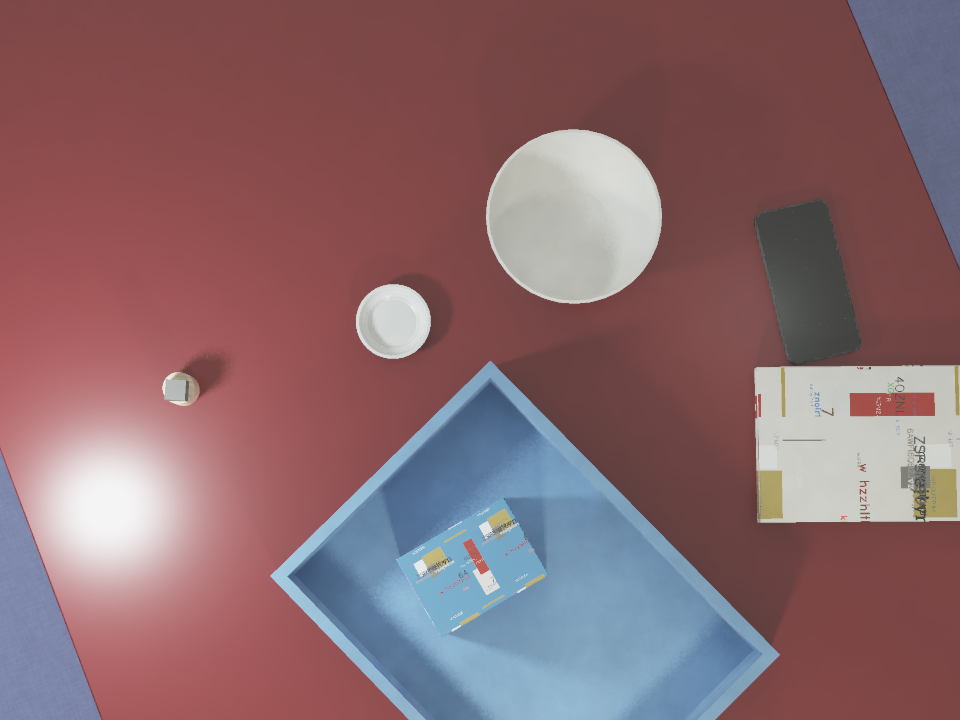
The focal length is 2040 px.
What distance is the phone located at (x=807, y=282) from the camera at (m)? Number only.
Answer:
2.06
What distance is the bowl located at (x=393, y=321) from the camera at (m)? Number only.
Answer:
2.07
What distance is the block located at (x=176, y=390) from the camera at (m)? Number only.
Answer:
2.01
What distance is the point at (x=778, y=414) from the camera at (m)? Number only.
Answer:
2.04
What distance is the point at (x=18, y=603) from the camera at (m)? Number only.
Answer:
2.77
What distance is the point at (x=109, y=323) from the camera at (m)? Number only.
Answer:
2.08
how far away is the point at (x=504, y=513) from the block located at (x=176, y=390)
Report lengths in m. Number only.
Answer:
0.35
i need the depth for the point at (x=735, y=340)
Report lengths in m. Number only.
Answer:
2.07
